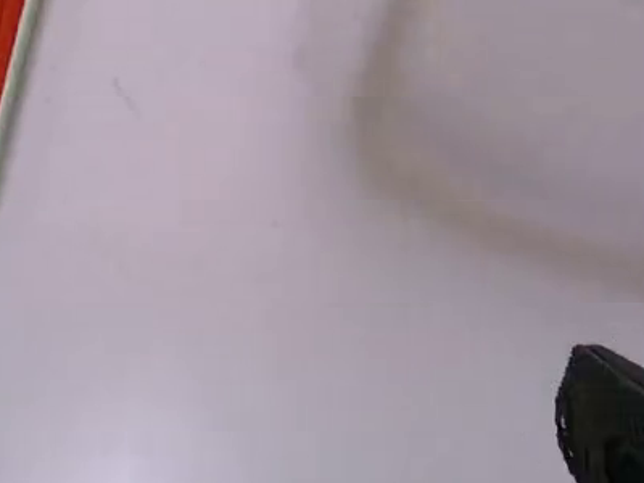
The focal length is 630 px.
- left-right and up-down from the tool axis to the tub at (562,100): 5.2 inches to the right, 1.0 inches down.
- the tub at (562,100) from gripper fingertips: 9.2 inches.
